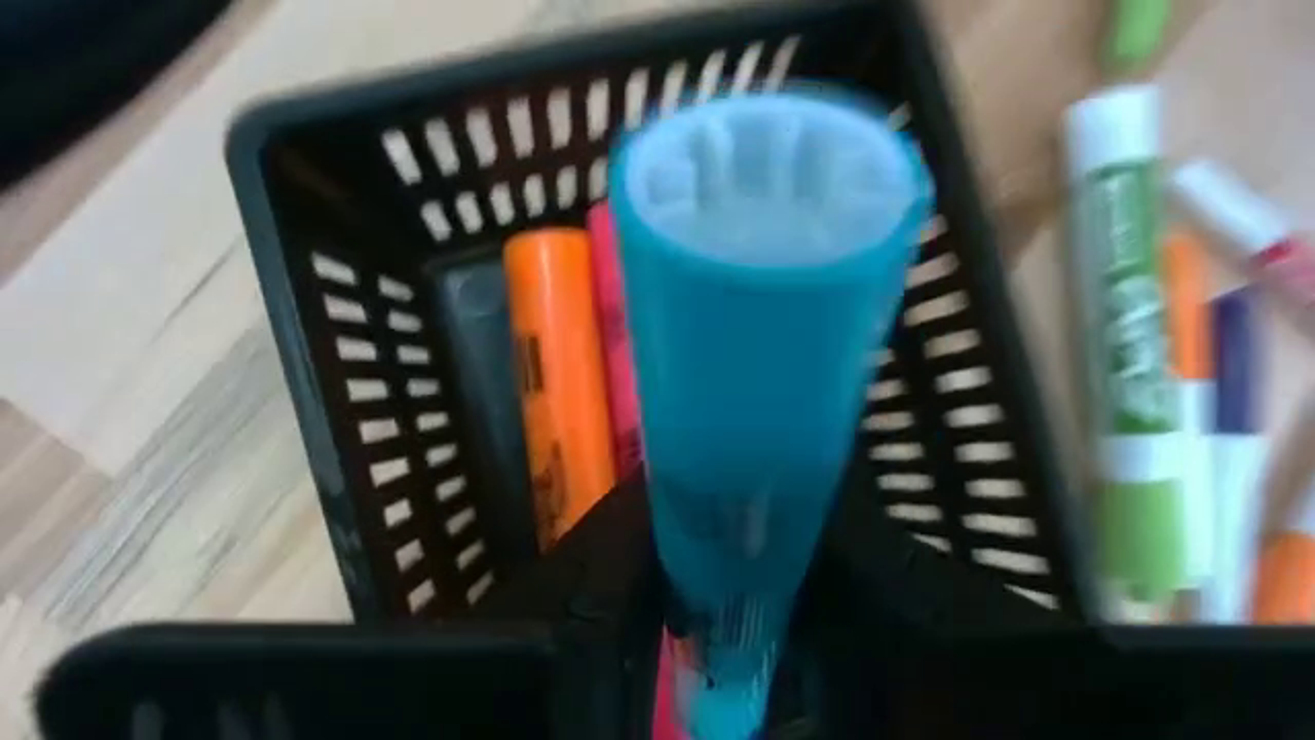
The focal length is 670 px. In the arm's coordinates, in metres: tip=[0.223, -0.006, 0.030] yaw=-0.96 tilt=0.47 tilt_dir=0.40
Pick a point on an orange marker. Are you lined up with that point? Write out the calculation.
Orange marker: at (545, 257)
Spot straight below the gripper: (686, 480)
Offset right in the image ≈ -0.032 m
Offset up in the image ≈ 0.045 m
Image right, in the arm's axes = (cos(yaw), sin(yaw)) = (cos(-0.96), sin(-0.96)) = (0.574, -0.819)
Image up, in the arm's axes = (-sin(yaw), cos(yaw)) = (0.819, 0.574)
Move = offset right * image right + offset up * image up = -0.032 * (0.574, -0.819) + 0.045 * (0.819, 0.574) = (0.018, 0.052) m
Goal = tip + move = (0.223, -0.006) + (0.018, 0.052) = (0.241, 0.046) m
Length of the move = sqrt(0.018^2 + 0.052^2) = 0.055 m
Lined up (within 0.02 m)? 0.055 >= 0.02, so no
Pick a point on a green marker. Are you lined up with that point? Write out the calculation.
Green marker: at (1112, 122)
Spot straight below the gripper: (686, 480)
Offset right in the image ≈ 0.101 m
Offset up in the image ≈ 0.083 m
Image right, in the arm's axes = (cos(yaw), sin(yaw)) = (cos(-0.96), sin(-0.96)) = (0.574, -0.819)
Image up, in the arm's axes = (-sin(yaw), cos(yaw)) = (0.819, 0.574)
Move = offset right * image right + offset up * image up = 0.101 * (0.574, -0.819) + 0.083 * (0.819, 0.574) = (0.126, -0.035) m
Goal = tip + move = (0.223, -0.006) + (0.126, -0.035) = (0.349, -0.041) m
Length of the move = sqrt(0.126^2 + (-0.035)^2) = 0.131 m
Lined up (within 0.02 m)? 0.131 >= 0.02, so no
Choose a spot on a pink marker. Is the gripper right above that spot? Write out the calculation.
Pink marker: at (619, 399)
Spot straight below the gripper: (686, 480)
Offset right in the image ≈ -0.016 m
Offset up in the image ≈ 0.017 m
Image right, in the arm's axes = (cos(yaw), sin(yaw)) = (cos(-0.96), sin(-0.96)) = (0.574, -0.819)
Image up, in the arm's axes = (-sin(yaw), cos(yaw)) = (0.819, 0.574)
Move = offset right * image right + offset up * image up = -0.016 * (0.574, -0.819) + 0.017 * (0.819, 0.574) = (0.005, 0.023) m
Goal = tip + move = (0.223, -0.006) + (0.005, 0.023) = (0.228, 0.017) m
Length of the move = sqrt(0.005^2 + 0.023^2) = 0.024 m
Lined up (within 0.02 m)? 0.024 >= 0.02, so no
